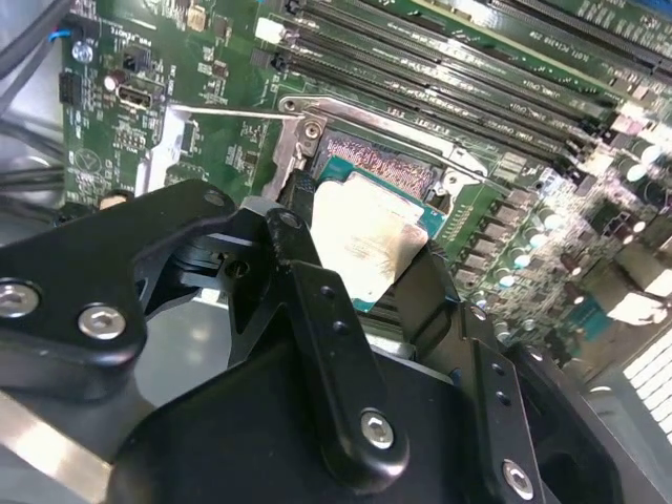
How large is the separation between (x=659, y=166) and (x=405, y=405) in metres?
0.196

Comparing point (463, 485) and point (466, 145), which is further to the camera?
point (466, 145)

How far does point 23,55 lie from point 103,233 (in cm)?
10.9

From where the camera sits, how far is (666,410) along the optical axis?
0.198 meters

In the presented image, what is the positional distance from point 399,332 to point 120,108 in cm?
19.5

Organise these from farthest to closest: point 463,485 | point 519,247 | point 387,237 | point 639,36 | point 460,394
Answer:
point 519,247 > point 639,36 > point 387,237 > point 460,394 > point 463,485

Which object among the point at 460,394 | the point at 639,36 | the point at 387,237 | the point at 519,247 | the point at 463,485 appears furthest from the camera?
the point at 519,247

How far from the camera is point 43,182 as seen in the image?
0.709 feet

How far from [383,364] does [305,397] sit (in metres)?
0.022

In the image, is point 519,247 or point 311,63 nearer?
point 311,63

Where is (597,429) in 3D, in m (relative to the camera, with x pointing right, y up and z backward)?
(0.059, -0.040, -0.093)

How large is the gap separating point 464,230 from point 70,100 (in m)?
0.195

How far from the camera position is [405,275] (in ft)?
0.491

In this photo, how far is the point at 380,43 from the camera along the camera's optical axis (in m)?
0.165

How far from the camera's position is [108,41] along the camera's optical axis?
16.9 cm

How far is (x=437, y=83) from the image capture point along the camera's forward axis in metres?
0.174

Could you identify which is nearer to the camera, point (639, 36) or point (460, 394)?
point (460, 394)

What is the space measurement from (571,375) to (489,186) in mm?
130

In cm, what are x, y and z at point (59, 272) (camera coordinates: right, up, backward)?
(-4.2, -0.3, -6.4)

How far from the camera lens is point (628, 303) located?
0.207 metres

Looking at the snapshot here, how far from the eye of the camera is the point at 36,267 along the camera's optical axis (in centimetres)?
6.2

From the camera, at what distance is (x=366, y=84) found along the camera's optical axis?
0.574 feet

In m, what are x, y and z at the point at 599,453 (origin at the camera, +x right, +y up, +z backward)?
(0.056, -0.043, -0.087)
